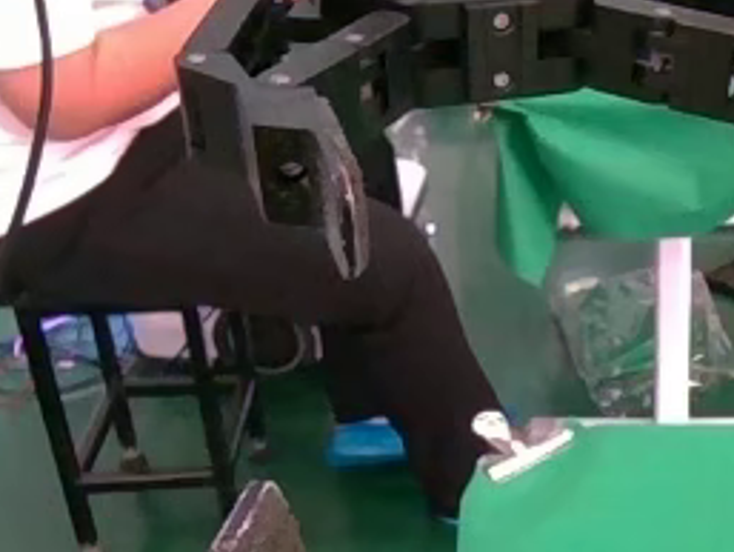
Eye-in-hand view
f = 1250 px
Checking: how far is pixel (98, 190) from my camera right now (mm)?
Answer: From the lens, pixel (98, 190) is about 1286 mm away.
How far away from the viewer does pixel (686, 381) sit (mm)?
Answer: In this image, the depth of pixel (686, 381) is roughly 1997 mm.
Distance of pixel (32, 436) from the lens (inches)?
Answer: Seen from the camera, pixel (32, 436) lies at a depth of 88.2 in.
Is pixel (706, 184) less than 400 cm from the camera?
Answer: yes
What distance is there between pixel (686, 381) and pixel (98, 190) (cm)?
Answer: Measured in 3D, the distance from pixel (686, 381) to pixel (98, 190) is 107.8 cm.
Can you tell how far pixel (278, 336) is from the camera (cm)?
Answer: Pixel (278, 336) appears at a camera distance of 219.7 cm.
